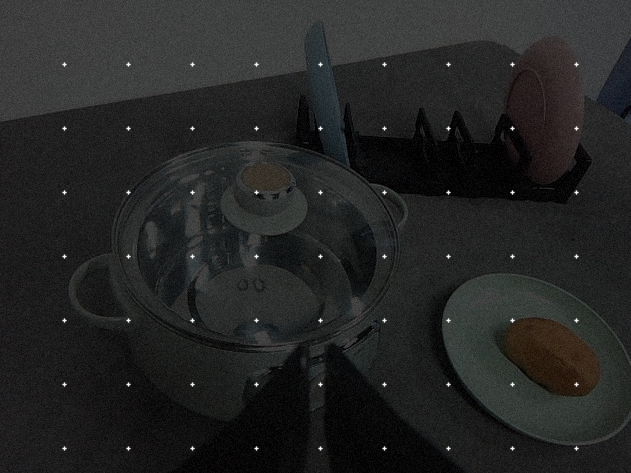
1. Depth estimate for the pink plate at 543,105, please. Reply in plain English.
The pink plate at 543,105 sits about 0.626 meters away.
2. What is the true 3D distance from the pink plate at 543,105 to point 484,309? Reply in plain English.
0.282 meters or so.
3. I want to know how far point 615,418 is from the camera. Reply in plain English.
Maybe 0.467 meters.
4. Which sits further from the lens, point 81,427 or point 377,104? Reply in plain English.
Farther: point 377,104
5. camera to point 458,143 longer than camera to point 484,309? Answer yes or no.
Yes
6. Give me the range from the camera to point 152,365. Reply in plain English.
The camera is 0.393 meters from point 152,365.
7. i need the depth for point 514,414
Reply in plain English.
Close to 0.471 meters.
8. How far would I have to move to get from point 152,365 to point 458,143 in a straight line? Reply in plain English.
That's roughly 0.549 meters.
